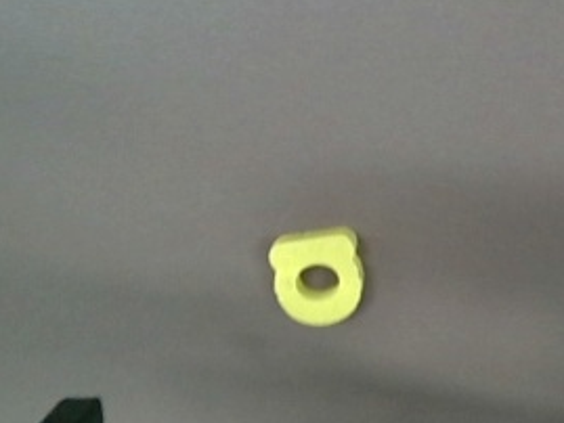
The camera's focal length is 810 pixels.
Prompt: What's the range from the camera to pixel (548, 237) (cm)?
Response: 22.0 cm

Prompt: Compute the norm of the vector from pixel (231, 350) to pixel (181, 260). Report lengths in cm.
Response: 3.0 cm

Prompt: How much is the distance from pixel (227, 63) to pixel (372, 419) (cm)?
Response: 11.1 cm

Prompt: Guess how far pixel (372, 419) is from the lens. Report lengths in cm.
Response: 24.3 cm

Prompt: What's the depth of pixel (227, 63) in this frame (cm)?
Response: 22.7 cm

